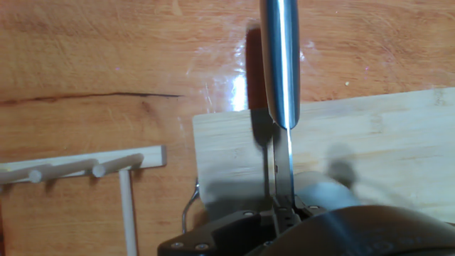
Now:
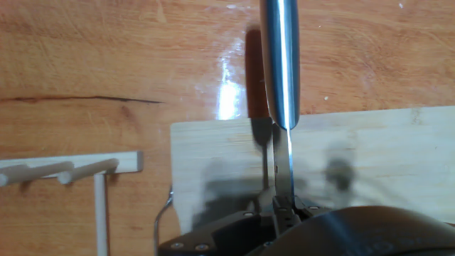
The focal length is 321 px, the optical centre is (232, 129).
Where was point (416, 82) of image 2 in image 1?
[436, 64]
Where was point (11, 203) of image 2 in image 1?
[36, 204]
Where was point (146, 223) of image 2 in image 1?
[172, 217]
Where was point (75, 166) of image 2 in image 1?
[100, 162]
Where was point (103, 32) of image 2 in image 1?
[119, 28]
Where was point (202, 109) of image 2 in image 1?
[221, 100]
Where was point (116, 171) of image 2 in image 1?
[142, 166]
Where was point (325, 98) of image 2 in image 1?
[346, 83]
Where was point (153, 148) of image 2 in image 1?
[175, 142]
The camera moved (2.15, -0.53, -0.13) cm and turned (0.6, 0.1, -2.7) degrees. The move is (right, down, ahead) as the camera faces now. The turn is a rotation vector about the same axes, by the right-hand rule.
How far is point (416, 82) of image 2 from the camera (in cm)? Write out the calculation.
Same point in image 1: (436, 64)
Lens distortion: small
Without the rotation = (436, 64) rotated by (-0.6, -0.1, 2.7) degrees = (438, 77)
Disparity in x = 438 - 416 = 22 px
Pixels from centre = 438 - 232 = 206 px
Depth = (focal length * move right - pixels from centre * move ahead) / disparity = (321 * 2.15 - 206 * (-0.13)) / 22 = (690.15 - (-26.78)) / 22 = 716.93 / 22 = 32.6 cm
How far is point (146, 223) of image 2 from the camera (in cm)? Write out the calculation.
Same point in image 1: (172, 217)
Lens distortion: small
Without the rotation = (172, 217) rotated by (-0.6, -0.1, 2.7) degrees = (167, 218)
Disparity in x = 167 - 146 = 21 px
Pixels from centre = 167 - 232 = -65 px
Depth = (focal length * move right - pixels from centre * move ahead) / disparity = (321 * 2.15 - (-65) * (-0.13)) / 21 = (690.15 - 8.45) / 21 = 681.7 / 21 = 32.5 cm
